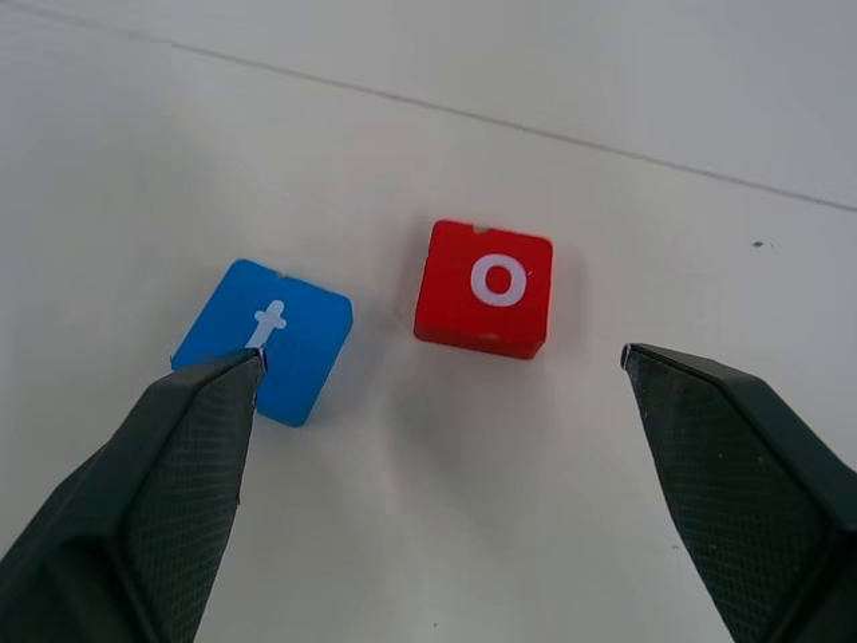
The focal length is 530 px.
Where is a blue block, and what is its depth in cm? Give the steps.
Position in the image: (301, 322)
Opposite edges: (205, 306), (330, 369)
Size in the image = √((330 - 205)² + (369 - 306)²) = 140 px
Actual size ≈ 3.6 cm
Depth = focal length × actual size / size in the image = 530 × 3.6 / 140 = 13.6 cm
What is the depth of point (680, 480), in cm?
8.3
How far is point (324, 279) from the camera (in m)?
0.157
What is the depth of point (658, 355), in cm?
9.2
